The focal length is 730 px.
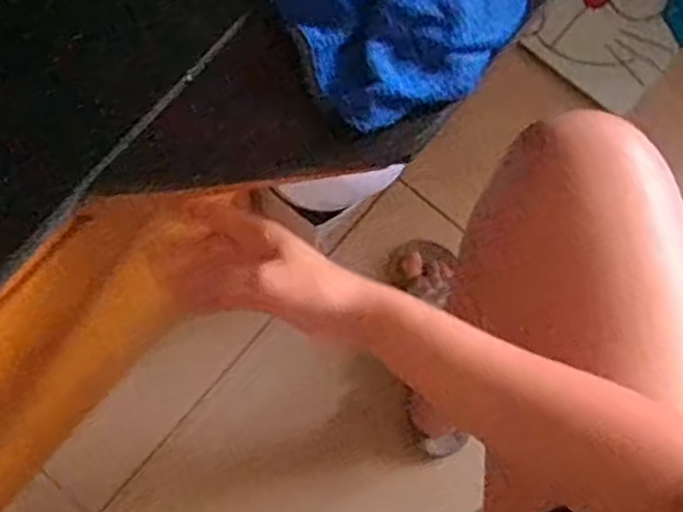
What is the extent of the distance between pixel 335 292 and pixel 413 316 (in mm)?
51

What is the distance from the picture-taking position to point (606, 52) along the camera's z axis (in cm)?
104.6

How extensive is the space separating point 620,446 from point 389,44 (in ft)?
0.852

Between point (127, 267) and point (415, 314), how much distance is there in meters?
0.217

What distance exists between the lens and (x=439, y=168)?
102.7 cm

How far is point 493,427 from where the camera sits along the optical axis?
1.521 feet

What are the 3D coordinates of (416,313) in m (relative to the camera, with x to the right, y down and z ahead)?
(0.045, 0.036, 0.466)

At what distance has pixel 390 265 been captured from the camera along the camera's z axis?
98.8 cm

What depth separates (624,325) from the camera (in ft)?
1.923

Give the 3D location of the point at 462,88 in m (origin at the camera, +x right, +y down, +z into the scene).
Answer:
(0.068, -0.097, 0.432)

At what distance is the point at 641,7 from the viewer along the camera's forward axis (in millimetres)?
1068

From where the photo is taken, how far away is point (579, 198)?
0.586 metres

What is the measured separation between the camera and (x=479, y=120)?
1045mm

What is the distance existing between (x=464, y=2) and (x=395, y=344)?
210mm

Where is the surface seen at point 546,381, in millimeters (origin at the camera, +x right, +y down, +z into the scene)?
(119, 74, 442)

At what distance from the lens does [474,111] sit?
3.447ft
